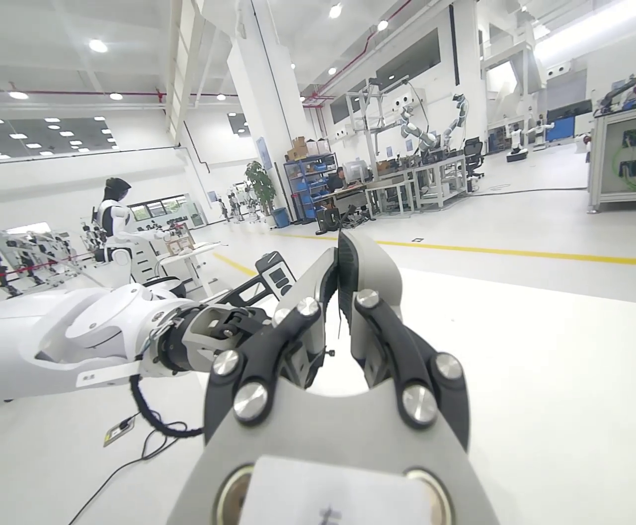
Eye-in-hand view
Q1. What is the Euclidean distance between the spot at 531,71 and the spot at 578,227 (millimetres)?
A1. My estimate is 5038 mm.

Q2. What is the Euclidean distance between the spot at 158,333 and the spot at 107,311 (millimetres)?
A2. My estimate is 87 mm.

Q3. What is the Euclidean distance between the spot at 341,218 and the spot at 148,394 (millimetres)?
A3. My estimate is 3513 mm.

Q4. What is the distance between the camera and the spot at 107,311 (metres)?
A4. I'd say 0.238 m.

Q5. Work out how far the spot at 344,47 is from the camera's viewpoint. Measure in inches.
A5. It's about 225.0 in away.

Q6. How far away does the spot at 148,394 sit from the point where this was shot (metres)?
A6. It's roughly 1.378 m from the lens.

